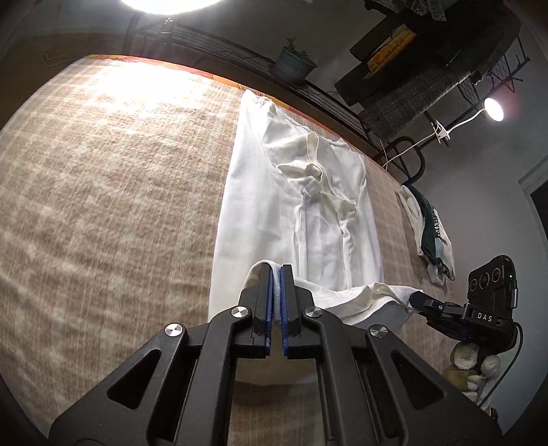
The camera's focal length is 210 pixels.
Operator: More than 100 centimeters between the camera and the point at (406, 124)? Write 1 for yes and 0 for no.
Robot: 0
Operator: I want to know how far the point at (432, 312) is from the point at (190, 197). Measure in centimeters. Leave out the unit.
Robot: 29.7
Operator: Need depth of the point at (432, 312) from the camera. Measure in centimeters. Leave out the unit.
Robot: 17.9
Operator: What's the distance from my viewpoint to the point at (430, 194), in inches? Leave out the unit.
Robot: 45.6
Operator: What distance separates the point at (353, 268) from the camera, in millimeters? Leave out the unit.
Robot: 247
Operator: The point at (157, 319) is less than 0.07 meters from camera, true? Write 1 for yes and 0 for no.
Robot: 0
